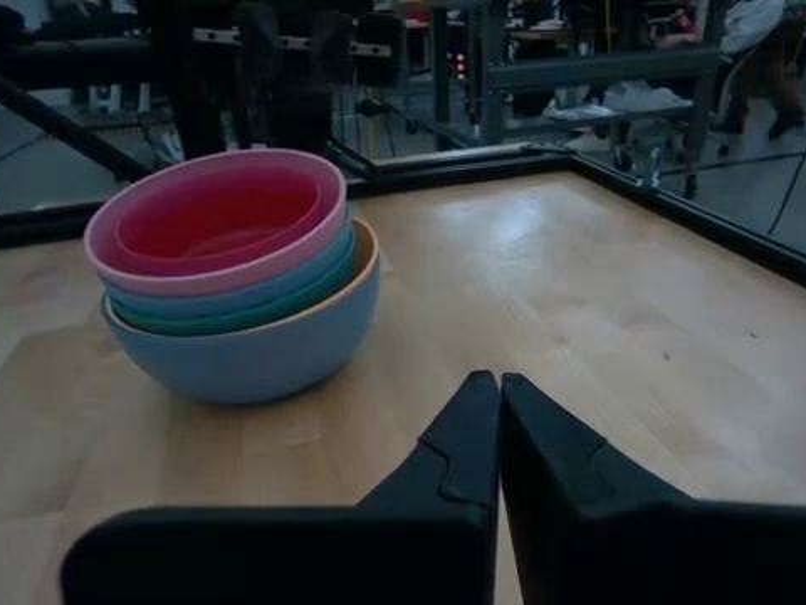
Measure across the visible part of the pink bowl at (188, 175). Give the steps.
Physical span ≈ 14.4 cm
Edges: (90, 260), (345, 185)
Apparent span = √((345 − 90)² + (260 − 185)²) = 266 px
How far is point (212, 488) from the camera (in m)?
0.29
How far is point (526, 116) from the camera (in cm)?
276.2
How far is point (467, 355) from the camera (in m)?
0.39
